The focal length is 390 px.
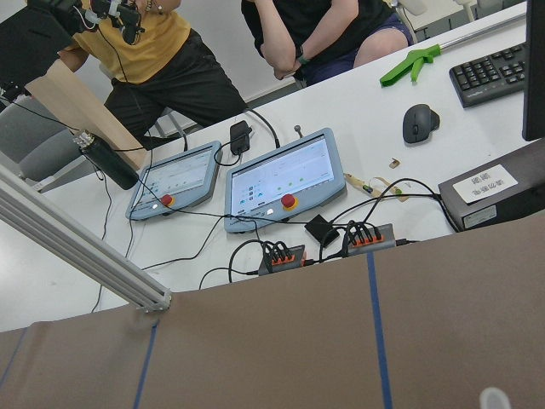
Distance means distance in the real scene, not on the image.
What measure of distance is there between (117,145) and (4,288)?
1.926 ft

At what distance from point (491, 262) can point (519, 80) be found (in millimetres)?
475

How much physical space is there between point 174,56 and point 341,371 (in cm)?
135.6

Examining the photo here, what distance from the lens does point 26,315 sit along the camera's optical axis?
1109mm

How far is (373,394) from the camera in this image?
47.3cm

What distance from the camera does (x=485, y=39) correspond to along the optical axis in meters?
0.926

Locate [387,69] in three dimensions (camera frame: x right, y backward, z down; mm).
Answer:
(300, -1032, -351)

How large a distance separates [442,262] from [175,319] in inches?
17.66

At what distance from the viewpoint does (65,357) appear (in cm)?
76.8

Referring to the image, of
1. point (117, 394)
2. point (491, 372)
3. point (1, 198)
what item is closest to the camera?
point (491, 372)

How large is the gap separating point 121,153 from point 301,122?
607mm

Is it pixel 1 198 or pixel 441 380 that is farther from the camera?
pixel 1 198

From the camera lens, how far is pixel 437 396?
0.442 m

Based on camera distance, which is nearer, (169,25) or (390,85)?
(390,85)

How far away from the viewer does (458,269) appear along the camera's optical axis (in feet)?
1.701

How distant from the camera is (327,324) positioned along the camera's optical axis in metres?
0.557

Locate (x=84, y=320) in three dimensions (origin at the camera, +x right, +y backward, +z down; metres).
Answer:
(-0.388, -0.808, 0.242)

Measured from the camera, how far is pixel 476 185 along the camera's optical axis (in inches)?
24.53

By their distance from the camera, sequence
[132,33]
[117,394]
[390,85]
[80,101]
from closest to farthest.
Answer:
[117,394], [390,85], [132,33], [80,101]

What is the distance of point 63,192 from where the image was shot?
150.5cm

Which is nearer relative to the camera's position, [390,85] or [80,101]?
[390,85]

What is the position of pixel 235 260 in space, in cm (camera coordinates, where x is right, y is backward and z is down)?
(-8.4, -86.4, 12.5)

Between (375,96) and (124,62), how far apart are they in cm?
100.8
